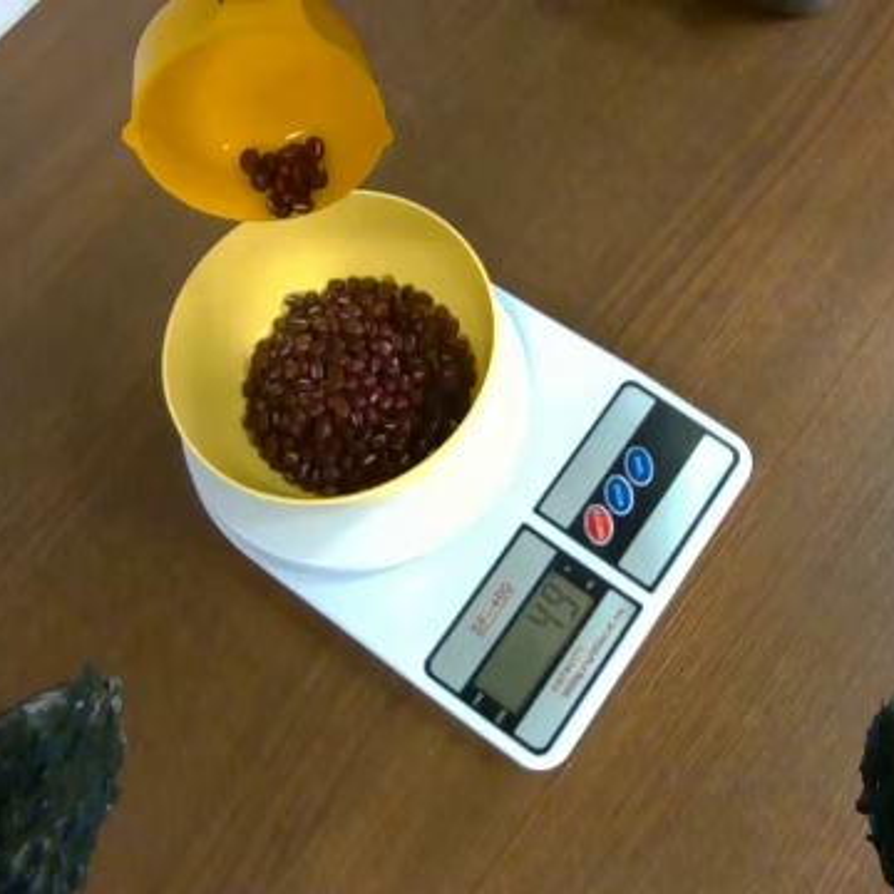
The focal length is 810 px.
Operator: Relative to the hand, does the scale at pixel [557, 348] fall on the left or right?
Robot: It's right for the scale at pixel [557, 348].
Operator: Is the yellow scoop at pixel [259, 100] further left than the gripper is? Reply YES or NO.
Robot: YES
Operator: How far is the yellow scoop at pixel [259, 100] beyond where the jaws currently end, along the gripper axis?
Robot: 15.1 centimeters more.
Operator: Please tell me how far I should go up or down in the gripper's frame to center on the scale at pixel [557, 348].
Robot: For the arm to point straight at the scale at pixel [557, 348], its up/down shift in the gripper's own frame is 3.9 centimeters down.
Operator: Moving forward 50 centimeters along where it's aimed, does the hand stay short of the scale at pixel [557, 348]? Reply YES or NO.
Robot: NO
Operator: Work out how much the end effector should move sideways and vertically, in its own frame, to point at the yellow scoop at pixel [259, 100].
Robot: Go 6.2 centimeters to the left and 6.2 centimeters up.
